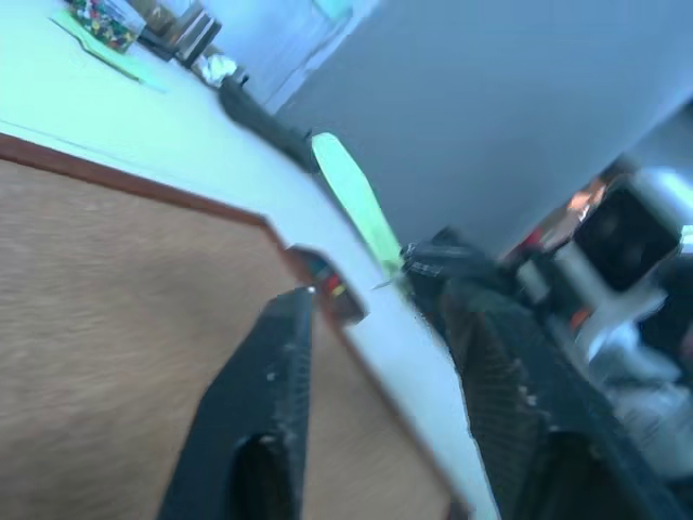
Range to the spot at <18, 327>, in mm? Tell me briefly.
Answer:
148 mm.
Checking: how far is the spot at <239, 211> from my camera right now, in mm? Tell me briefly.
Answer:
The spot at <239, 211> sits about 375 mm away.
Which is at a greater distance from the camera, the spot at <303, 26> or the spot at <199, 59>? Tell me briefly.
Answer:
The spot at <303, 26> is further.
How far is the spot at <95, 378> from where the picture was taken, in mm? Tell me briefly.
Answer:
It's roughly 158 mm from the lens.
